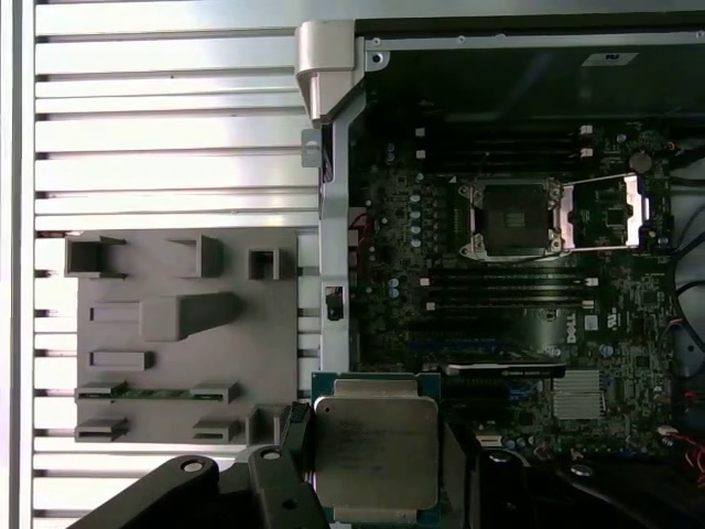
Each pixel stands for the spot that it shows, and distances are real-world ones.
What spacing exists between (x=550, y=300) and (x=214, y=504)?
36.7 centimetres

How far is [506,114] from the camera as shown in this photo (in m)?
0.390

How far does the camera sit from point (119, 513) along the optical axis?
0.084 meters

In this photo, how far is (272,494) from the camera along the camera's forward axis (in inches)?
3.59

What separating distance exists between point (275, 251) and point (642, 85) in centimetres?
31.9

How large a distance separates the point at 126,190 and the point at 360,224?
246 mm

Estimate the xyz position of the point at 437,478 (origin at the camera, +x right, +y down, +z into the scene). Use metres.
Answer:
(0.030, 0.071, 0.149)

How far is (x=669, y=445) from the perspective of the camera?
0.391 meters

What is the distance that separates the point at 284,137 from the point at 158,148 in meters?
0.129

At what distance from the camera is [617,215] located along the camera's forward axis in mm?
398

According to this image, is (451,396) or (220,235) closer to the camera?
(451,396)

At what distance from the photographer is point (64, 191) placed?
440mm

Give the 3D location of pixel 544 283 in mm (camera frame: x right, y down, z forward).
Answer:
(178, 10, 398)

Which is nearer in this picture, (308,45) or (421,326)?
(308,45)

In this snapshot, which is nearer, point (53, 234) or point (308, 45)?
point (308, 45)

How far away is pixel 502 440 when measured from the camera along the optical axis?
1.279 ft

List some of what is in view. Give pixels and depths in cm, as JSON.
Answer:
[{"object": "cpu", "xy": [375, 452], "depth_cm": 15.0}, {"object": "grey fixture plate", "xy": [177, 332], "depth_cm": 28.3}, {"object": "dark socket", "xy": [517, 216], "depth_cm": 39.9}]

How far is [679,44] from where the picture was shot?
0.255m
